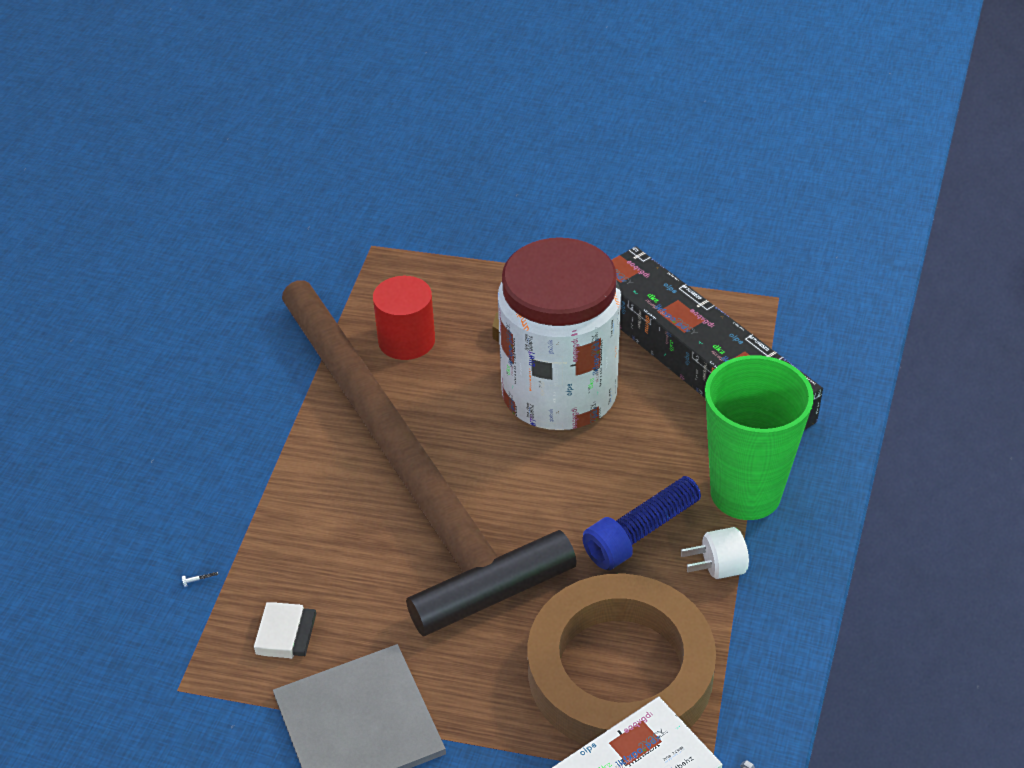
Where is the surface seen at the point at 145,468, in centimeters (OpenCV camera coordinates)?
(-25.8, 6.0, 106.6)

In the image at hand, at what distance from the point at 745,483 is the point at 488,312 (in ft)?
0.911

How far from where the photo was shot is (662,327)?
1.103m

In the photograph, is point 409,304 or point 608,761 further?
point 409,304

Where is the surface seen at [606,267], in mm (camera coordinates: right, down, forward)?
(64, -79, 1027)

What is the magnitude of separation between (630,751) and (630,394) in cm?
35.8

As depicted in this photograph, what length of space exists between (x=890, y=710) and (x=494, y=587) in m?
0.908

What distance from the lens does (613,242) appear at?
1227 mm

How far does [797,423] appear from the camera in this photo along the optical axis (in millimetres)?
948

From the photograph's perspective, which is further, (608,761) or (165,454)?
(165,454)

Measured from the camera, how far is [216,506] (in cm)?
104.0

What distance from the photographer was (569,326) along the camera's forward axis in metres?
1.010

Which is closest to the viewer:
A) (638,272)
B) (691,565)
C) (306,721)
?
(306,721)

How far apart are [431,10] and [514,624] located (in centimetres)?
73.3

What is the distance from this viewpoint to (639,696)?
926mm

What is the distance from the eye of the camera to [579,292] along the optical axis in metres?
1.010

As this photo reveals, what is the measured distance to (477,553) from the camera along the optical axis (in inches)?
38.34
